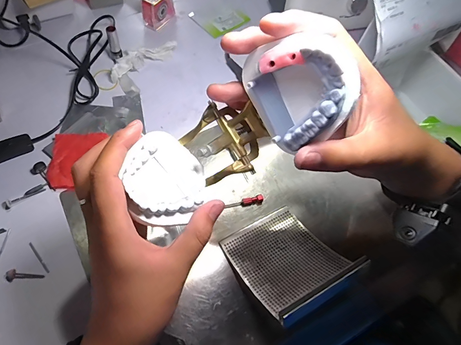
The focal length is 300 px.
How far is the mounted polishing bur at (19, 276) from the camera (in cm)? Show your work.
Endpoints: (5, 279), (44, 275)
Physical span ≈ 4.3 cm
Span in the image = √((44 − 5)² + (279 − 275)²) = 39 px
Distance = focal length × physical span / span in the image = 300 × 4.3 / 39 = 33.1 cm
